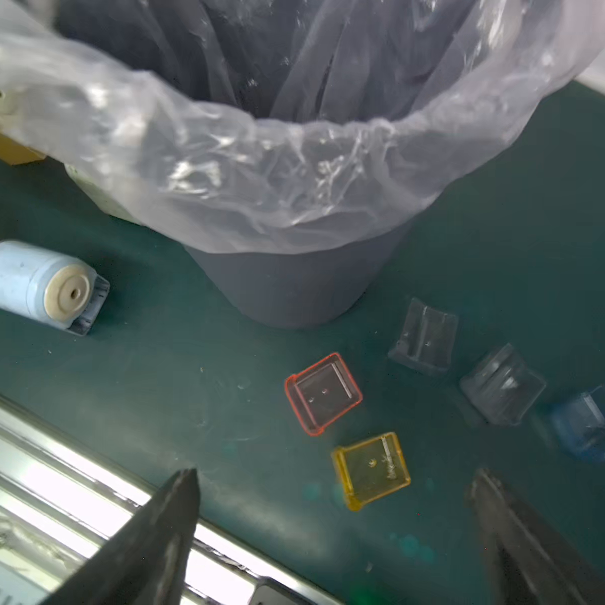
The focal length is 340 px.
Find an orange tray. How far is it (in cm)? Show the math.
Location: (324, 393)
Edges: (294, 411), (354, 378)
Size in pixels = sqrt((354 - 294)**2 + (411 - 378)**2) = 68 px
Actual size ~ 7.0 cm
Depth = focal length * actual size / size in pixels = 340 * 7.0 / 68 = 35.0 cm
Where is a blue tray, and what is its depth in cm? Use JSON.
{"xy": [590, 421], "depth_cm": 37.3}
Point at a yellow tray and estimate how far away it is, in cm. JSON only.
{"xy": [370, 467], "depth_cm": 33.4}
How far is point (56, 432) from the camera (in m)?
0.317
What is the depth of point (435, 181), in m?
0.126
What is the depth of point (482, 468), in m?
0.349
